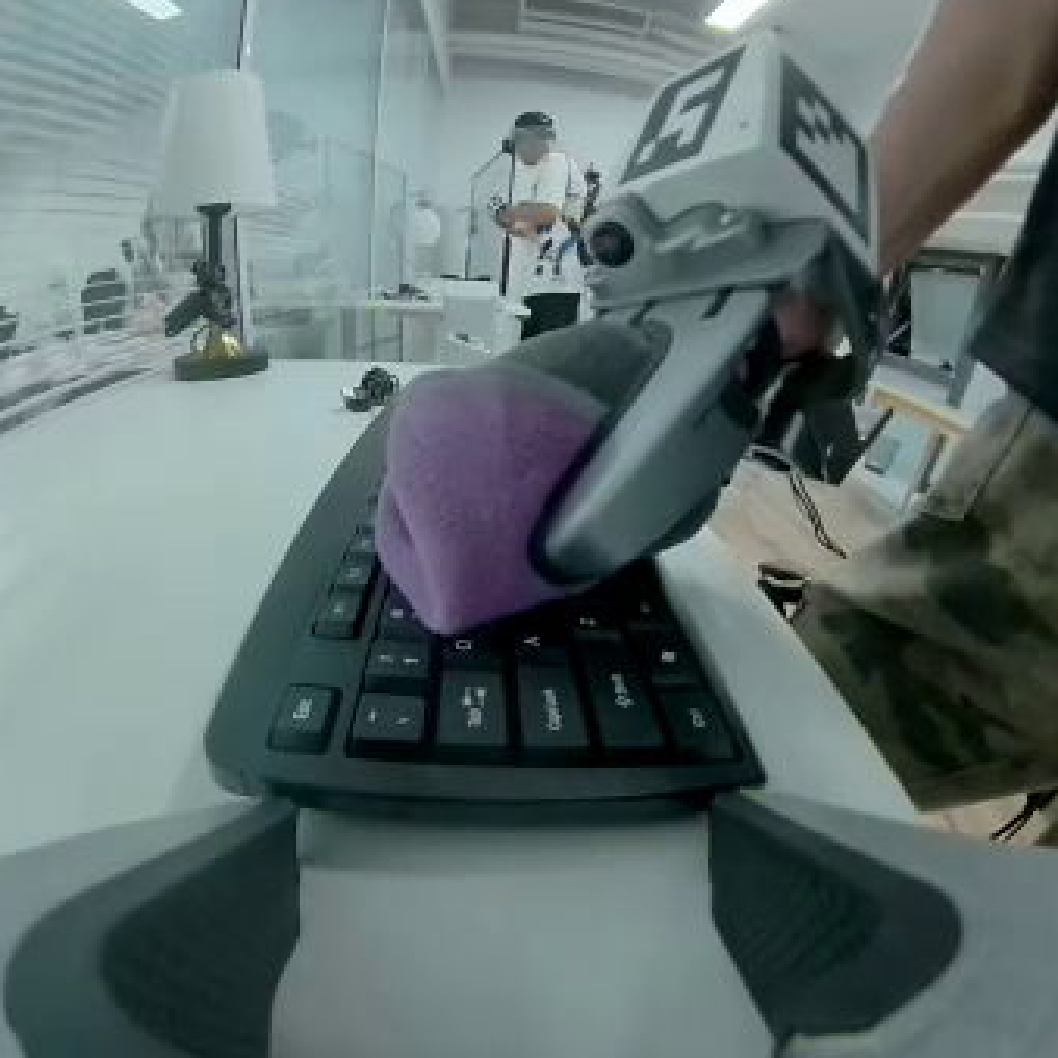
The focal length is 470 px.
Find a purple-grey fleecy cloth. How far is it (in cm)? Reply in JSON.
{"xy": [491, 441], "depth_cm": 12.5}
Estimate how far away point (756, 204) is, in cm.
11.3
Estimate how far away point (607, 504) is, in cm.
12.4
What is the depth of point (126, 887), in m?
0.04
